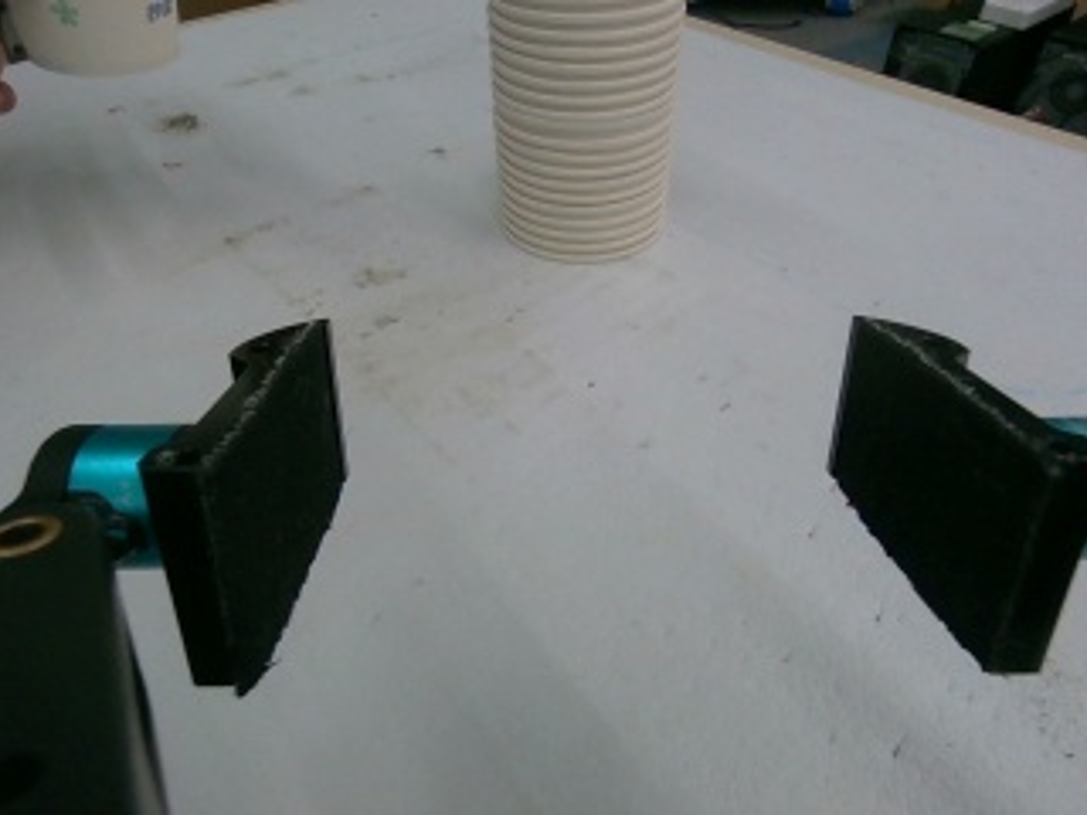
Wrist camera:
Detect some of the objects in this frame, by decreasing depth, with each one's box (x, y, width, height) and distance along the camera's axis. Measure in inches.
- black computer tower: [883, 10, 163, 102]; 53.4 in
- stack of paper cups: [489, 0, 194, 261]; 10.1 in

